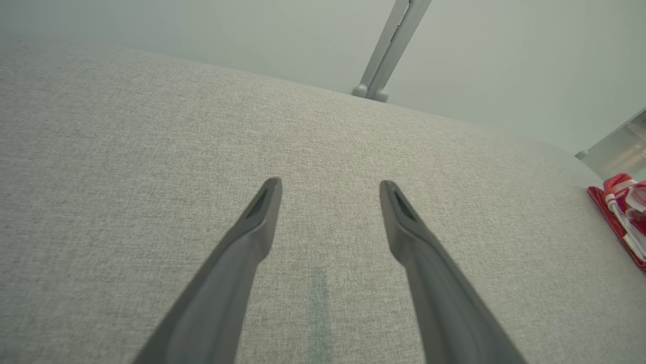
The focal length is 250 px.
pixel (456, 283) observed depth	0.06 metres
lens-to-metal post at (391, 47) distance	0.57 metres
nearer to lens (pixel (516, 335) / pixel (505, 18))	Pixel (516, 335)
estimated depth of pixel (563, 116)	0.77 metres
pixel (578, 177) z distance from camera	0.39 metres
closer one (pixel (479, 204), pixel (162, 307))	Pixel (162, 307)
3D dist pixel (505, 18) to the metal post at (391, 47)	0.27 metres
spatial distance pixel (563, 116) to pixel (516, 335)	0.95 metres
